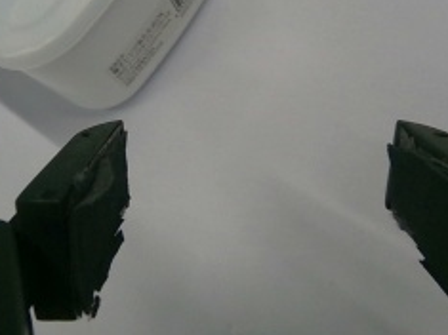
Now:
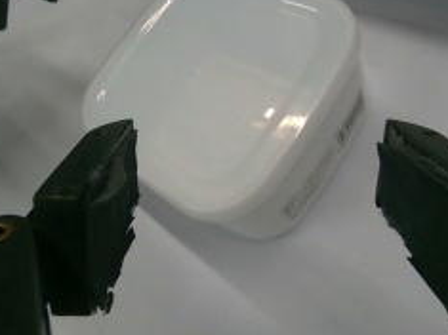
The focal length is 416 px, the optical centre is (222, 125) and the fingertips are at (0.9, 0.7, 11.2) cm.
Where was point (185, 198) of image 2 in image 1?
out of view
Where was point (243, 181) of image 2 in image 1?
[48, 27]
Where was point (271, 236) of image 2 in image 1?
[107, 107]
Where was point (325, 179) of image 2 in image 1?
[163, 47]
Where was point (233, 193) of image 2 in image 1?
[34, 39]
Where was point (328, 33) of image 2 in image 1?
out of view
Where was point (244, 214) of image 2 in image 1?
[50, 62]
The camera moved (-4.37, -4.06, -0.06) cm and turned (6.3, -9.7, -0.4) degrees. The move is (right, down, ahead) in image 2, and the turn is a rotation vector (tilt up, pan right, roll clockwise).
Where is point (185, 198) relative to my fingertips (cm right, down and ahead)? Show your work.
Same point in image 1: out of view, so can't triangulate
Depth ~ 16.8 cm
Right of the camera = (x - centre x) * depth / focal length = (185 - 222) * 16.8 / 416 = -1.5 cm
Down from the camera = (y - centre y) * depth / focal length = (198 - 125) * 16.8 / 416 = 2.9 cm
From the fingertips = (right, down, depth) - fingertips = (-1.5, 2.9, 16.8) - (0.9, 0.7, 11.2) = (-2.4, 2.2, 5.6) cm
Between the fingers? no
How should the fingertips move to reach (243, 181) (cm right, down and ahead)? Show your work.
Same point in image 1: (48, 27)
Lens distortion: small
With the camera's turn undone = (48, 27) rotated by (-6.3, 9.7, 0.4) degrees = (129, 77)
Parallax in x = 129 - 243 = -114 px
Pixels from centre = 129 - 222 = -93 px
Depth = (focal length * move right - pixels from centre * move ahead) / parallax = (416 * (-4.37) - (-93) * (-0.06)) / (-114) = (-1817.92 - 5.58) / (-114) = -1823.5 / (-114) = 16.0 cm
Right of the camera = (x - centre x) * depth / focal length = (243 - 222) * 16.0 / 416 = 0.8 cm
Down from the camera = (y - centre y) * depth / focal length = (181 - 125) * 16.0 / 416 = 2.2 cm
From the fingertips = (right, down, depth) - fingertips = (0.8, 2.2, 16.0) - (0.9, 0.7, 11.2) = (-0.1, 1.5, 4.8) cm
Between the fingers? no
